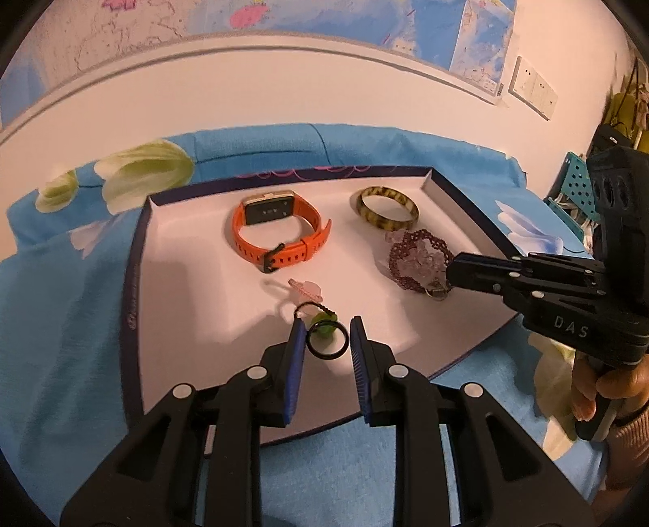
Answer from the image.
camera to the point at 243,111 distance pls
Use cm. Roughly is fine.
Around 23 cm.
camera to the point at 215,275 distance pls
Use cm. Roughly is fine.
Around 16 cm.
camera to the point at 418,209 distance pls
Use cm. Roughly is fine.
Around 23 cm.
